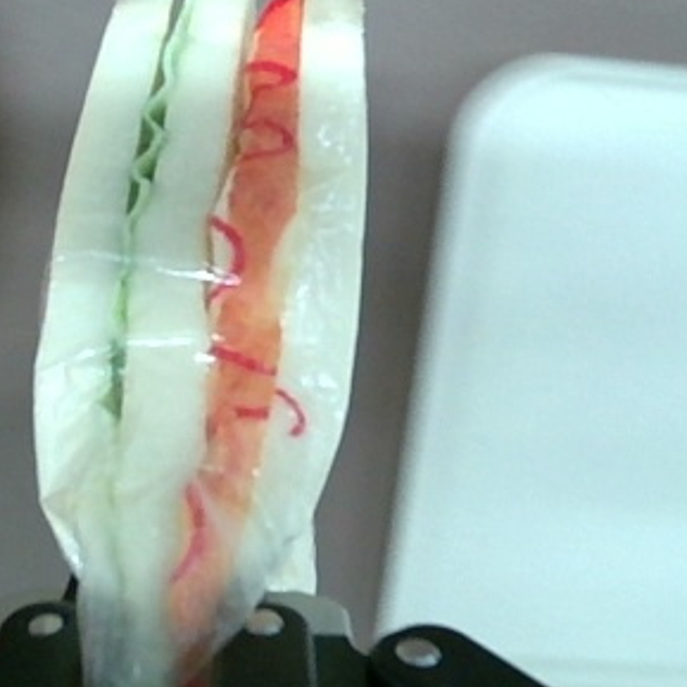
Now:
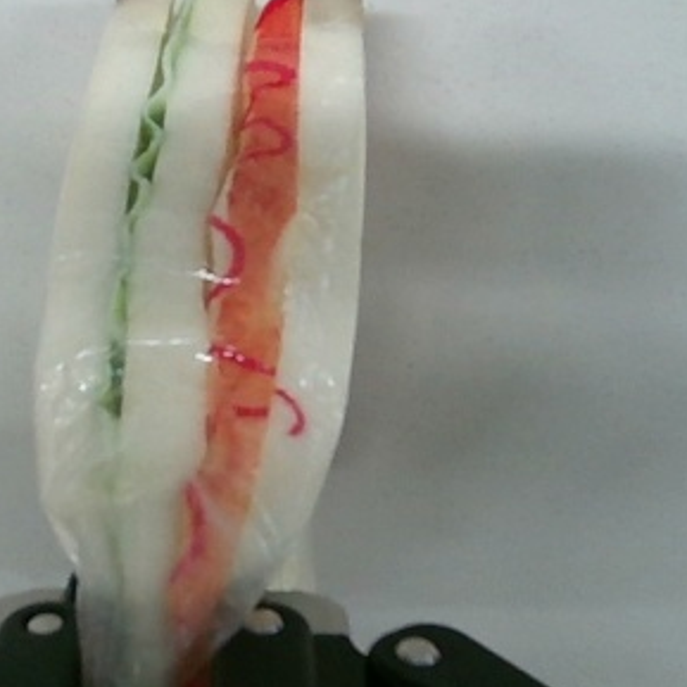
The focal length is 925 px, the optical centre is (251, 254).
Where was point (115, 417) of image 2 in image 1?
moved
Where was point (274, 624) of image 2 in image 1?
on the gripper
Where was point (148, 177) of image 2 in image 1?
moved
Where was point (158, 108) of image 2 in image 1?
moved
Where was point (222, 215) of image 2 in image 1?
moved
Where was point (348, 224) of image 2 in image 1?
moved
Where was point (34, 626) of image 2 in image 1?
on the gripper
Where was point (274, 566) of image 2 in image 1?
moved
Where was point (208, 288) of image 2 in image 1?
moved
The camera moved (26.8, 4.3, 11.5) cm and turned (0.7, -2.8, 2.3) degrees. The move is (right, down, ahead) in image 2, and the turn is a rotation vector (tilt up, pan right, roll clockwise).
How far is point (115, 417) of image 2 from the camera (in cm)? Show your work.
Same point in image 1: it moved, so can't triangulate
Depth by eye ≈ 12.4 cm
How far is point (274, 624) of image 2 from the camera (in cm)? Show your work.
Same point in image 1: it moves with the camera, so can't triangulate
Depth by eye ≈ 11.7 cm
